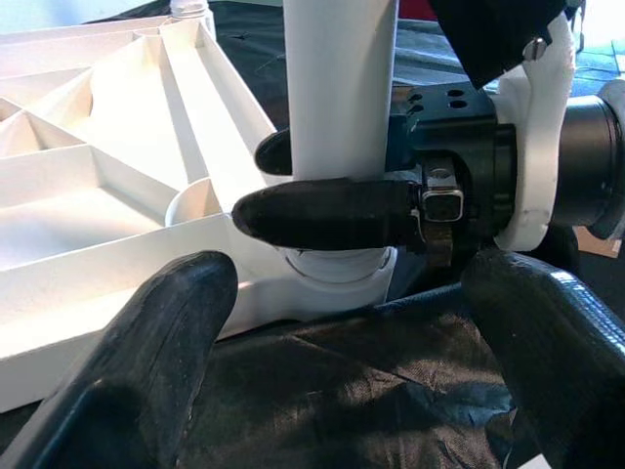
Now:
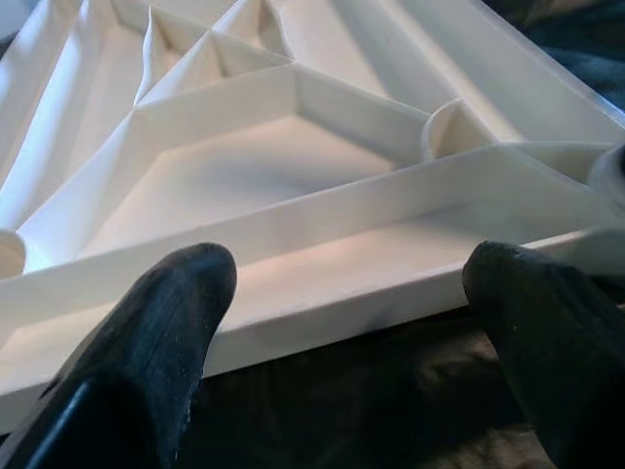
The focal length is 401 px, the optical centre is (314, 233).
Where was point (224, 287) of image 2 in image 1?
on the gripper
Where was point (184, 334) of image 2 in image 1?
on the gripper
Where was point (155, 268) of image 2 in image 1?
on the gripper
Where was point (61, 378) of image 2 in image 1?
on the gripper
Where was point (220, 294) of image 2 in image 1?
on the gripper
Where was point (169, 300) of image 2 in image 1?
on the gripper
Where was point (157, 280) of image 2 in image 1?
on the gripper
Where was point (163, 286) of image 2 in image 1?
on the gripper
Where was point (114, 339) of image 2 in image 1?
on the gripper
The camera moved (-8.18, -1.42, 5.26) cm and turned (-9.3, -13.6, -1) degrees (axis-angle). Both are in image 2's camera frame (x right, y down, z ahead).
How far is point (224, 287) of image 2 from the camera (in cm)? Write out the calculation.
Same point in image 1: it moves with the camera, so can't triangulate
Depth ≈ 9.3 cm
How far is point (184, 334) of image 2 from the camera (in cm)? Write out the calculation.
Same point in image 1: it moves with the camera, so can't triangulate
Depth ≈ 7.3 cm
